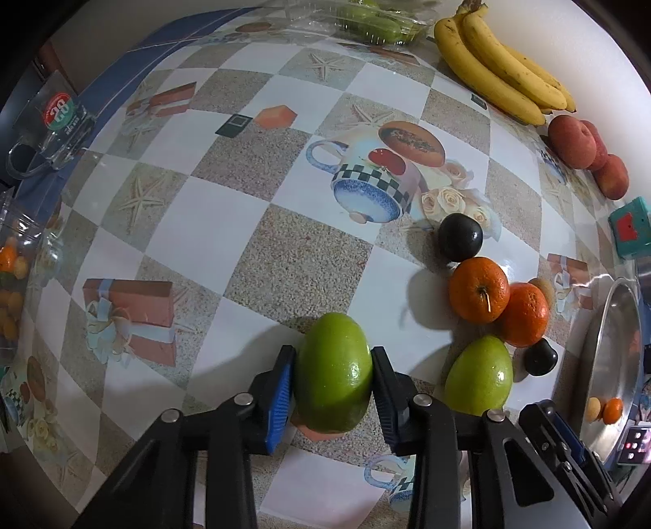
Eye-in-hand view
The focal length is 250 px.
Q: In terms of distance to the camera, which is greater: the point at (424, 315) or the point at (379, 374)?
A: point at (424, 315)
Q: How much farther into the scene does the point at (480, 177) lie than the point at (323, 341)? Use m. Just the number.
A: 0.056
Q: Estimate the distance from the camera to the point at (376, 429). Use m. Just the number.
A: 0.123
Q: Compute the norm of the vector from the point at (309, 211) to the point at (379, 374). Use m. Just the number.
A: 0.098
